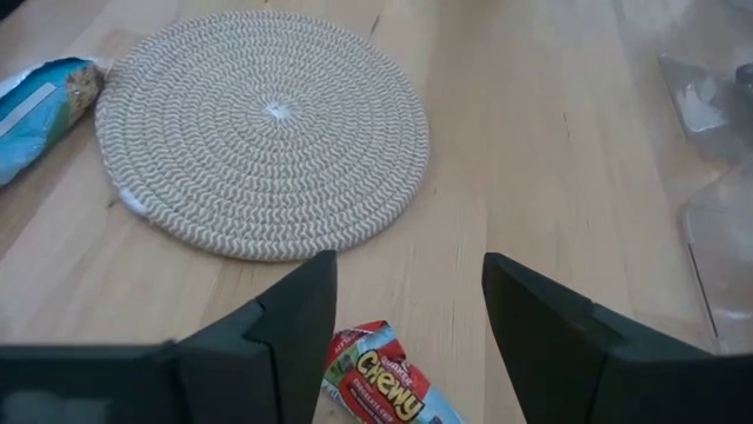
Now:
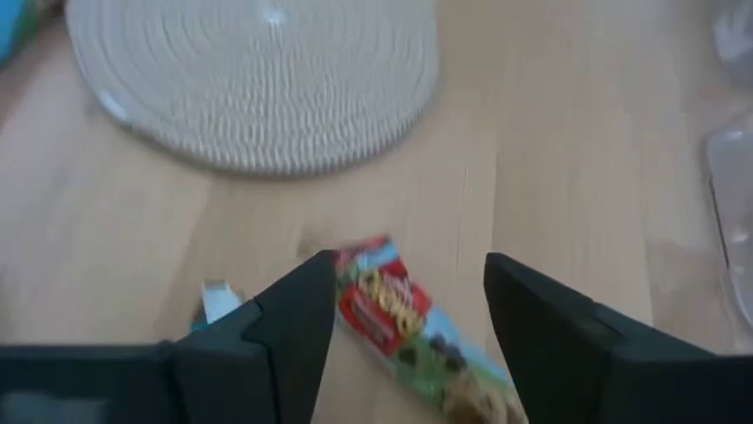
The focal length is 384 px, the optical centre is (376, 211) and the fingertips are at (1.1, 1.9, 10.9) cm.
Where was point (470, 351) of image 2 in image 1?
out of view
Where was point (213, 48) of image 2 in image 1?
[224, 145]
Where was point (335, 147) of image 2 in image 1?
[335, 231]
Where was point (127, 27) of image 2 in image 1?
[148, 127]
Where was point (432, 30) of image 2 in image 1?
[423, 115]
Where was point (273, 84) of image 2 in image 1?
[278, 175]
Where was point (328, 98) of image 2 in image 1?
[328, 185]
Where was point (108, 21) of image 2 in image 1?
[132, 122]
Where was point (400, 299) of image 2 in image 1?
[398, 382]
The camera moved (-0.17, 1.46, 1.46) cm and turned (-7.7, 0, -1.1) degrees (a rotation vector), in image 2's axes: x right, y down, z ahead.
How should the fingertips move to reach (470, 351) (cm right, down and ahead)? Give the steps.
Match in image 1: out of view, so can't triangulate
Depth by eye ≈ 15.5 cm
Right of the camera = (x - centre x) · depth / focal length = (470 - 376) · 15.5 / 384 = 3.8 cm
Down from the camera = (y - centre y) · depth / focal length = (351 - 211) · 15.5 / 384 = 5.7 cm
From the fingertips = (right, down, depth) - fingertips = (3.8, 5.7, 15.5) - (1.1, 1.9, 10.9) = (2.7, 3.8, 4.6) cm
Between the fingers? no
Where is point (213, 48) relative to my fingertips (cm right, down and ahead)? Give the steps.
Match in image 1: (224, 145)
Lens distortion: small
With the camera's turn undone = (224, 145) rotated by (7.7, 0, 1.1) degrees = (221, 87)
Parallax in y = 87 - 48 = 39 px
Pixels from centre = 87 - 211 = -124 px
Depth = (focal length · move down - pixels from centre · move ahead) / parallax = (384 · 1.46 - (-124) · 1.46) / 39 = (560.64 - (-181.04)) / 39 = 741.68 / 39 = 19.0 cm
Right of the camera = (x - centre x) · depth / focal length = (213 - 376) · 19.0 / 384 = -8.1 cm
Down from the camera = (y - centre y) · depth / focal length = (48 - 211) · 19.0 / 384 = -8.1 cm
From the fingertips = (right, down, depth) - fingertips = (-8.1, -8.1, 19.0) - (1.1, 1.9, 10.9) = (-9.2, -10.0, 8.1) cm
Between the fingers? no
